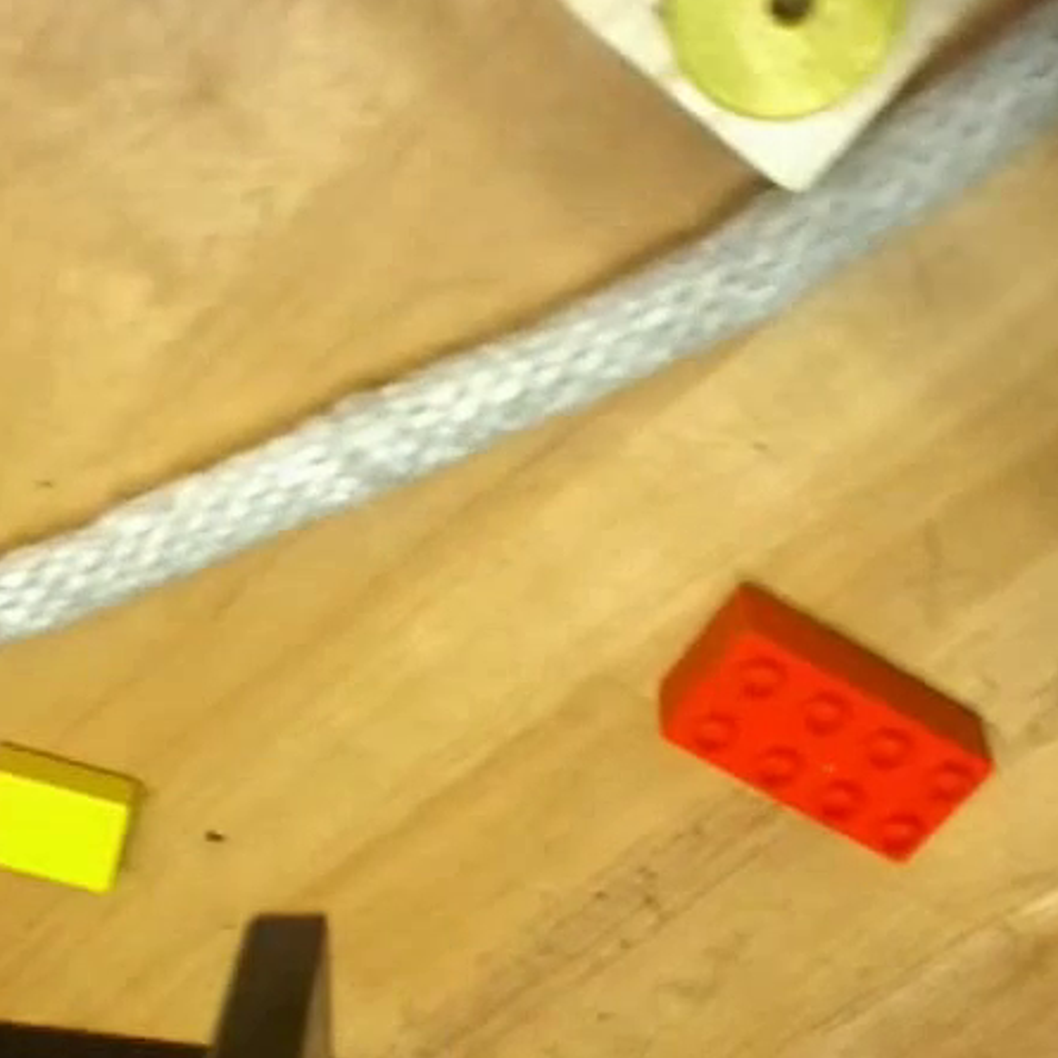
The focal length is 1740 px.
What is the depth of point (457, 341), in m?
0.33
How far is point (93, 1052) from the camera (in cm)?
44.8
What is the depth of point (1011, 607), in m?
0.36
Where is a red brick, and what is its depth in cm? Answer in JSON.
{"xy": [826, 721], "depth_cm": 35.6}
